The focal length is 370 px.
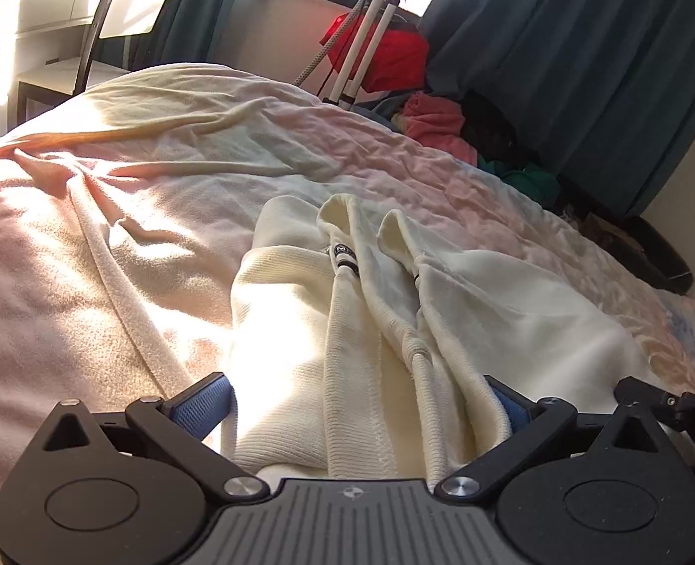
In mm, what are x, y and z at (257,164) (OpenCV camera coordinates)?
(-96, -125, 371)

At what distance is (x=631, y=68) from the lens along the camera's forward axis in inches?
45.78

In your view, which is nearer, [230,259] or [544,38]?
[230,259]

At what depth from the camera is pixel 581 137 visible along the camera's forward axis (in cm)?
143.2

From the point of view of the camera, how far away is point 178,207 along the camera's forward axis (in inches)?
10.65

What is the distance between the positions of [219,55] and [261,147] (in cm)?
150.6

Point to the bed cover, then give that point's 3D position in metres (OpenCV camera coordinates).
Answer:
(101, 221), at (-0.173, -0.043, 0.218)

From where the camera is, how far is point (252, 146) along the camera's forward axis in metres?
0.395

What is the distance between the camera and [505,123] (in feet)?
4.188

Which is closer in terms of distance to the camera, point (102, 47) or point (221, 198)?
point (221, 198)

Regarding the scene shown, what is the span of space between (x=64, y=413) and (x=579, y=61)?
6.300ft

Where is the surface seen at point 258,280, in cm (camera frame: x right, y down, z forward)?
(-5.2, -0.1, 21.1)

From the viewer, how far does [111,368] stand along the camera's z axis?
165mm

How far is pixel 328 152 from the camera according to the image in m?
0.465

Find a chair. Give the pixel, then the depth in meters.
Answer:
[116,17], 0.771 meters

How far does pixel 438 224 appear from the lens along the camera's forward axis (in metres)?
0.446

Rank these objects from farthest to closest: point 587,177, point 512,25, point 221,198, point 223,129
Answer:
1. point 587,177
2. point 512,25
3. point 223,129
4. point 221,198

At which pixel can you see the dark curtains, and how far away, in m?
[574, 57], 1.226 m

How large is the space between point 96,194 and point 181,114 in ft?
0.611

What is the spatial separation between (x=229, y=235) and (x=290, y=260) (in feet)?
0.280

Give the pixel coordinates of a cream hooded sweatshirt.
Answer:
(480, 311)

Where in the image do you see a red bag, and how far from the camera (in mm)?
(390, 57), 1119 mm
